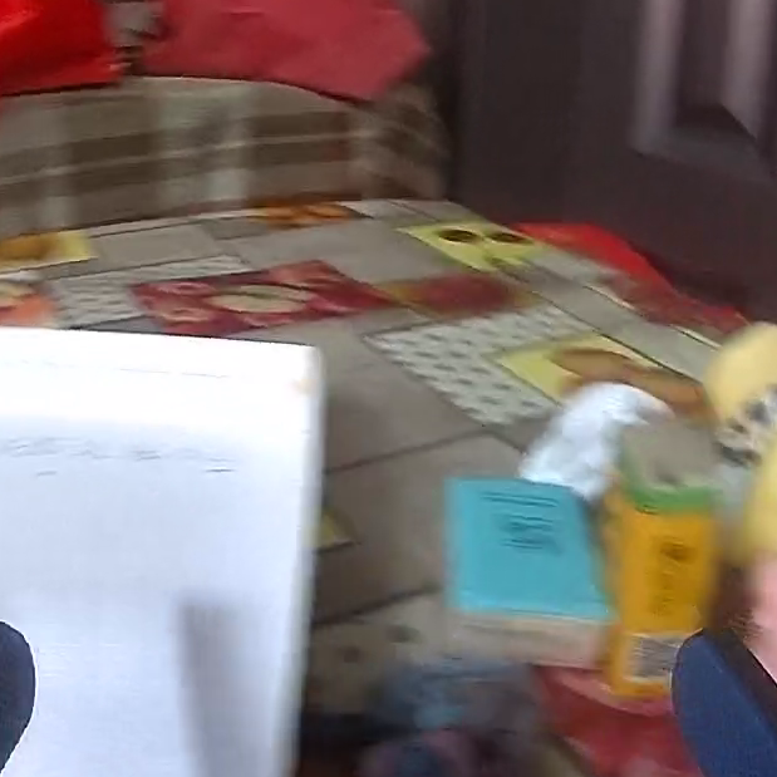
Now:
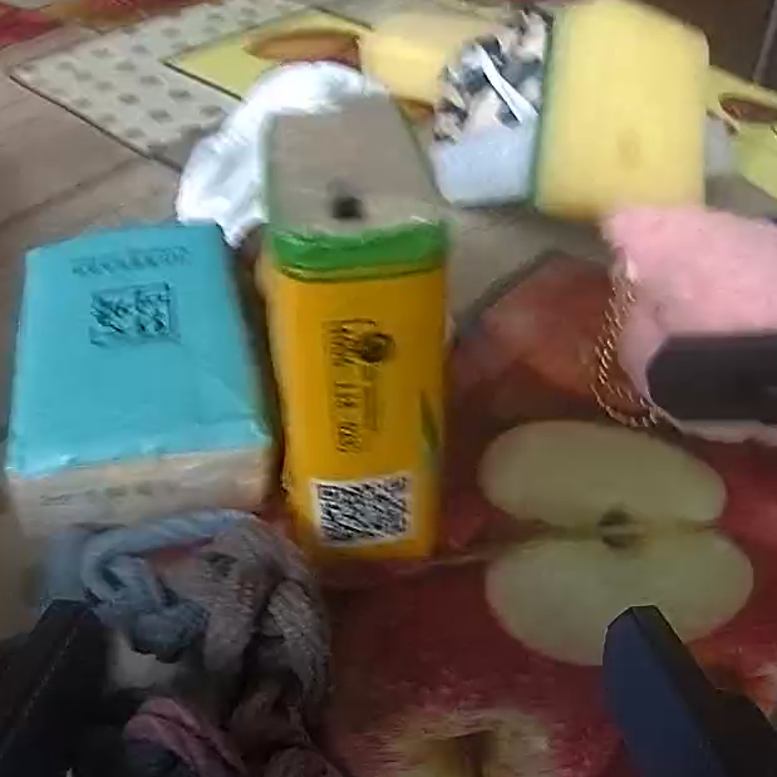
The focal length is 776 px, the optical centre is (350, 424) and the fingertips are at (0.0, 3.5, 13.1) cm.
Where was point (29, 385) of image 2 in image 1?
[467, 560]
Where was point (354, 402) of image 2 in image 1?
[667, 585]
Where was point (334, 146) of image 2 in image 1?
[650, 442]
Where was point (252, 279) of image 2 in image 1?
[594, 526]
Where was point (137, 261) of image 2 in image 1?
[527, 501]
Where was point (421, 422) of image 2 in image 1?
[698, 603]
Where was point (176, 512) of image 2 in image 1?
[543, 652]
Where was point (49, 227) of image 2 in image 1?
[422, 466]
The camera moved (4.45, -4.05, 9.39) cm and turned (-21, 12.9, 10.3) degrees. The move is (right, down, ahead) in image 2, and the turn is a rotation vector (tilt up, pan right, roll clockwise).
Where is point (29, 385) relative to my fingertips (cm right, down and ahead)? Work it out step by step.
Same point in image 1: (467, 560)
Lens distortion: too large to triangulate
Depth ≈ 14.5 cm
Right of the camera ≈ -6.4 cm
Down from the camera ≈ -0.8 cm
From the fingertips = (right, down, depth) − fingertips = (-6.4, -0.8, 14.5) − (0.0, 3.5, 13.1) = (-6.4, -4.3, 1.4) cm
If I closed now, would that point be between the fingertips? no
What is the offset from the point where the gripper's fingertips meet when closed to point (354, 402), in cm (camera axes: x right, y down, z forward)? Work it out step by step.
Same point in image 1: (667, 585)
Lens distortion: too large to triangulate
Depth ≈ 11.8 cm
Right of the camera = (x − centre x) × depth / focal length = (354 − 350) × 11.8 / 776 = 0.1 cm
Down from the camera = (y − centre y) × depth / focal length = (402 − 424) × 11.8 / 776 = -0.3 cm
From the fingertips = (right, down, depth) − fingertips = (0.1, -0.3, 11.8) − (0.0, 3.5, 13.1) = (0.1, -3.8, -1.3) cm
If I closed now, would that point be between the fingertips? no
